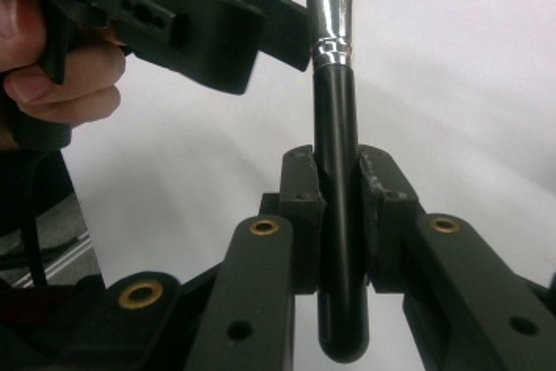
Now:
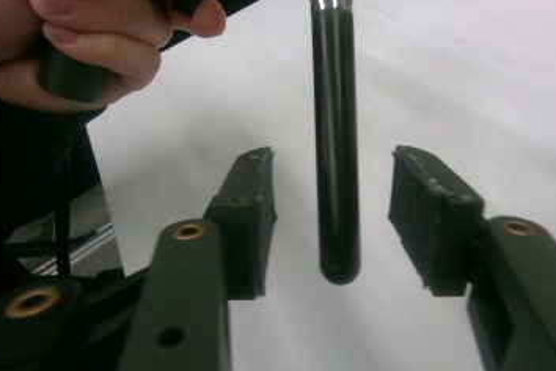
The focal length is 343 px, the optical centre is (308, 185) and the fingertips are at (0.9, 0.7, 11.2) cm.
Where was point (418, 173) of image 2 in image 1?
[365, 171]
